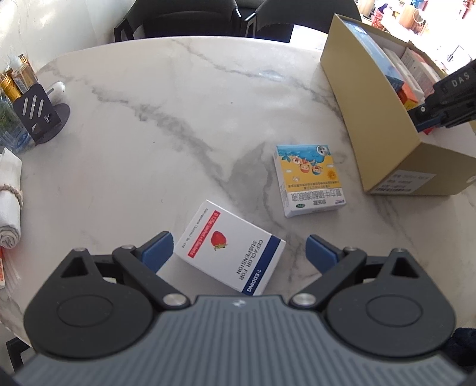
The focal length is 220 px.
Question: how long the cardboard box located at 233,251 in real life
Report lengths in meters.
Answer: The span of the cardboard box located at 233,251 along its longest direction is 0.084m.

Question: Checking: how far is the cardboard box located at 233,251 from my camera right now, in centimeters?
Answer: The distance from the camera to the cardboard box located at 233,251 is 18.3cm.

